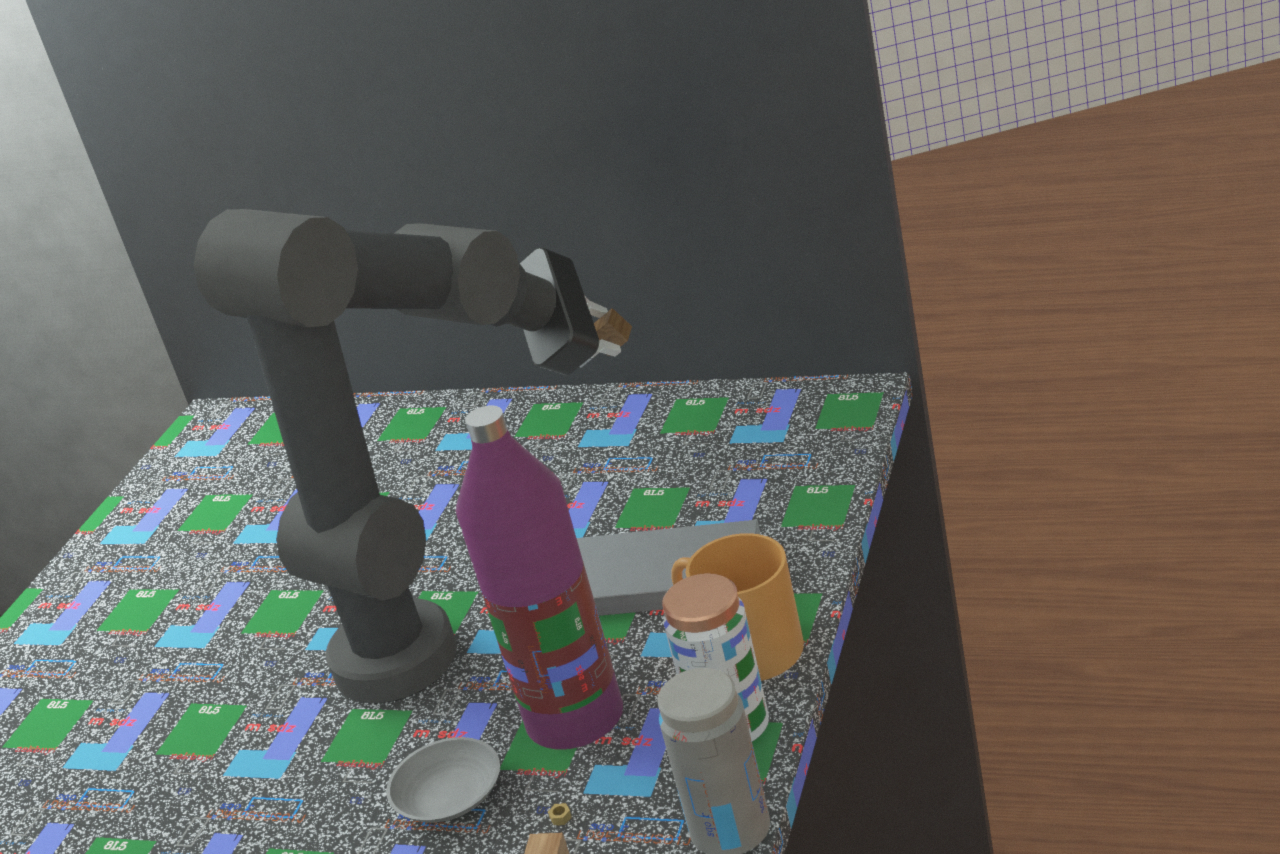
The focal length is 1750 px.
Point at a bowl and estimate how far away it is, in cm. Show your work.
Location: (443, 779)
Endpoints: (389, 801), (498, 758)
Apparent size = sqrt((498 - 389)^2 + (801 - 758)^2) = 117 px
Actual size ≈ 9.7 cm
Distance from the camera = focal length * actual size / apparent size = 1750 * 9.7 / 117 = 145.1 cm
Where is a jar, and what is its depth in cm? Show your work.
Location: (715, 638)
Endpoints: (675, 668), (753, 651)
Apparent size = sqrt((753 - 675)^2 + (668 - 651)^2) = 80 px
Actual size ≈ 6.4 cm
Distance from the camera = focal length * actual size / apparent size = 1750 * 6.4 / 80 = 140.0 cm
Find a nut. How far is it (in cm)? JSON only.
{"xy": [557, 811], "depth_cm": 142.1}
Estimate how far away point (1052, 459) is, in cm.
321.3
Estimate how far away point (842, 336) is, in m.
1.892
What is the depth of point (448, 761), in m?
1.496
